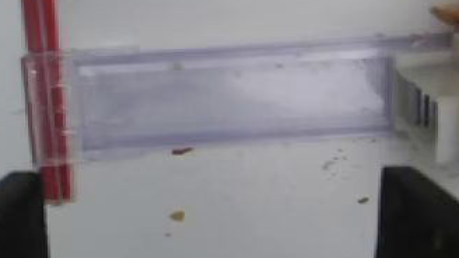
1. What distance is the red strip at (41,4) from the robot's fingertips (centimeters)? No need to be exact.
13 cm
